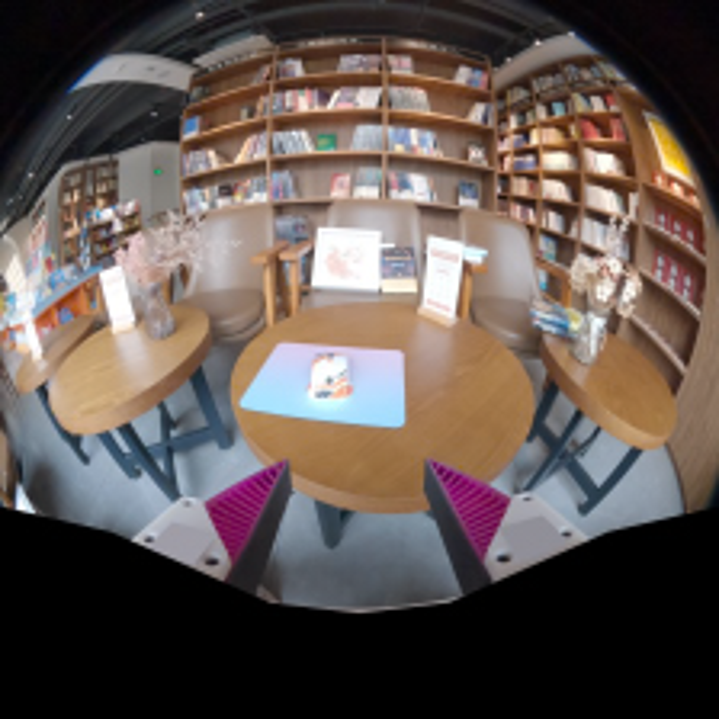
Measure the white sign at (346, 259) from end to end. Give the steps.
True span ≈ 26.4 cm
Opposite edges: (316, 259), (377, 259)
Apparent span = 377 - 316 = 61 px
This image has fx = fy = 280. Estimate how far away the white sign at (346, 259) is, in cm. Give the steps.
Distance = focal length * true span / apparent span = 280 * 26.4 / 61 = 121.2 cm
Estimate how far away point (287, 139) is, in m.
1.520
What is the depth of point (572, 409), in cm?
113.4
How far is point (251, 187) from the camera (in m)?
1.772
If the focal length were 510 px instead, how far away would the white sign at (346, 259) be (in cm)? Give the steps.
Distance = focal length * true span / apparent span = 510 * 26.4 / 61 = 220.7 cm
